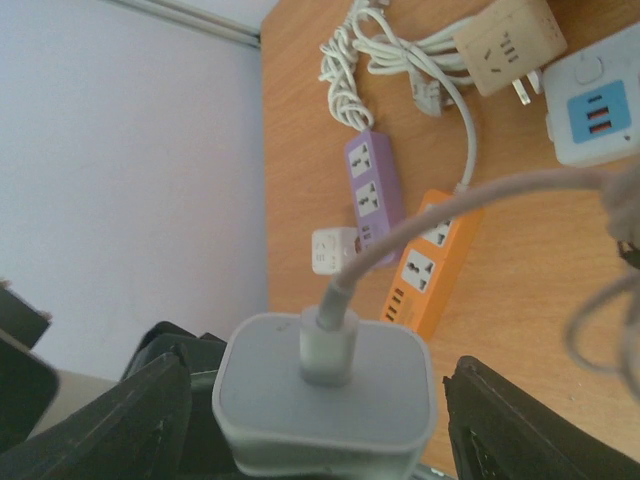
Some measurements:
(1) Depth to point (x=28, y=418), please.
[A] 6.4 cm
[B] 11.4 cm
Solution: B
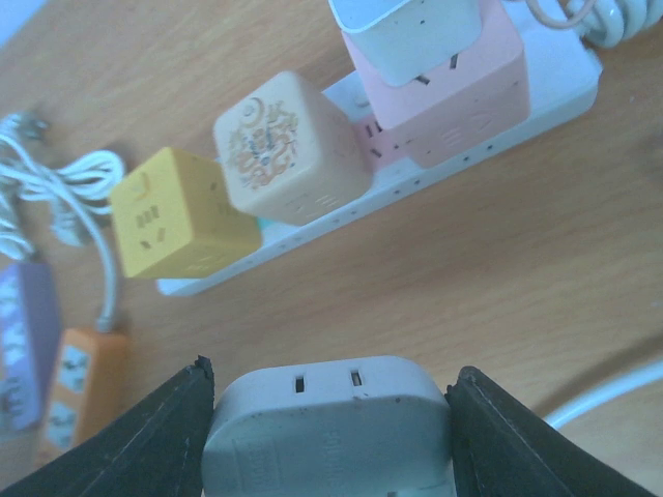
(2) Depth to point (x=493, y=345), please.
[A] 21.8 cm
[B] 10.6 cm
Solution: A
